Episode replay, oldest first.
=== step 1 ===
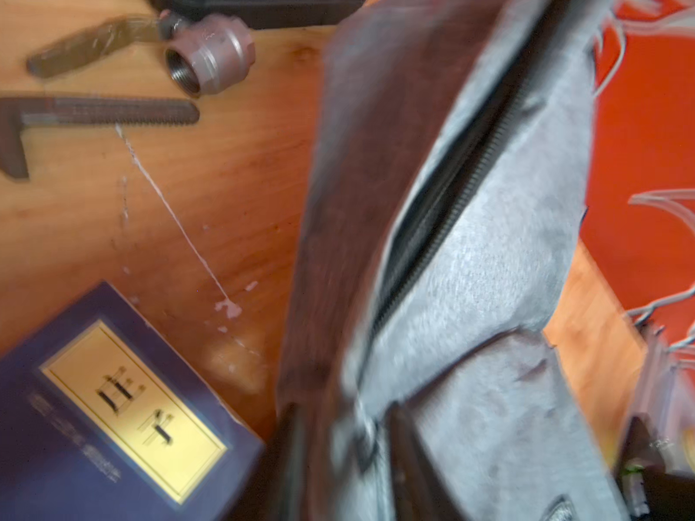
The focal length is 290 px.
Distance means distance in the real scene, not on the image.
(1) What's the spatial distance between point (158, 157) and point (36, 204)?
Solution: 7.4 centimeters
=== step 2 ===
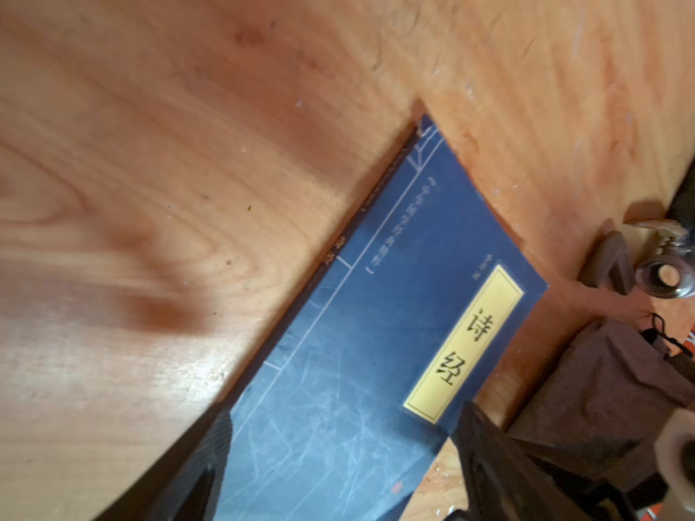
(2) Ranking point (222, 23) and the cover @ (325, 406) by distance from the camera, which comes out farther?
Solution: The cover @ (325, 406)
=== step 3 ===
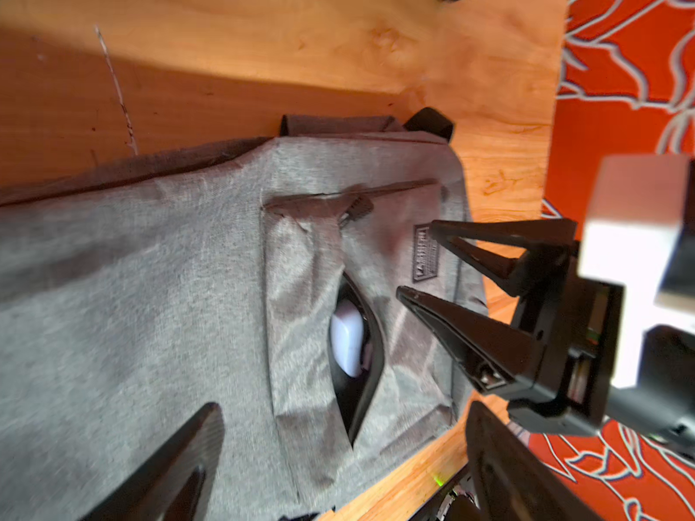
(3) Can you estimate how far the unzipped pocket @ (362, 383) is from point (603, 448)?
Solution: 64.1 centimeters
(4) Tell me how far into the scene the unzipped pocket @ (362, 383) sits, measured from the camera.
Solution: 22.6 centimeters
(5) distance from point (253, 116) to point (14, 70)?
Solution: 11.4 centimeters
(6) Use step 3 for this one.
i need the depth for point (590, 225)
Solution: 11.9 centimeters
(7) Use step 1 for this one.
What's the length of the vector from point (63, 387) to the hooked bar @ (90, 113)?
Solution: 16.3 centimeters
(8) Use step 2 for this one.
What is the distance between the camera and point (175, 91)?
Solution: 8.3 centimeters
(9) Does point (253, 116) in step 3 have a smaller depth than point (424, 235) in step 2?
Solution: Nope
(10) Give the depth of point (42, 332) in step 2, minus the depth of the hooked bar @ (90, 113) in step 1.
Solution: -10.6 centimeters
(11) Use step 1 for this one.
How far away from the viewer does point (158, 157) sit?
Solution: 21.2 centimeters
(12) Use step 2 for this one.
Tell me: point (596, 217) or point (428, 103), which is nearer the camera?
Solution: Point (428, 103)
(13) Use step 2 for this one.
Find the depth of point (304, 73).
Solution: 9.9 centimeters
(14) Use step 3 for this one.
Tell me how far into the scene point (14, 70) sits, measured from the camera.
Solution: 13.2 centimeters
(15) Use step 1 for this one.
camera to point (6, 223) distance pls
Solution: 16.1 centimeters
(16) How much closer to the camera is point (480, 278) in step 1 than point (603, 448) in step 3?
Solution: 43.4 centimeters
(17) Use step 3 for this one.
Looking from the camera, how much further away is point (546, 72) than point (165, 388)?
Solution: 27.4 centimeters
